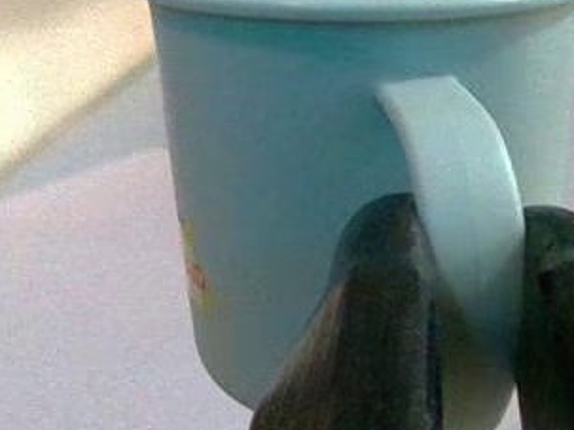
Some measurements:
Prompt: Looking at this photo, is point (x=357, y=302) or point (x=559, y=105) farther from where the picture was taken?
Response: Point (x=559, y=105)

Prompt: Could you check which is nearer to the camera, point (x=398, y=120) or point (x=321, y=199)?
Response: Point (x=398, y=120)

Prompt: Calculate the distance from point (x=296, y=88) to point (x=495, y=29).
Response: Approximately 1.1 in

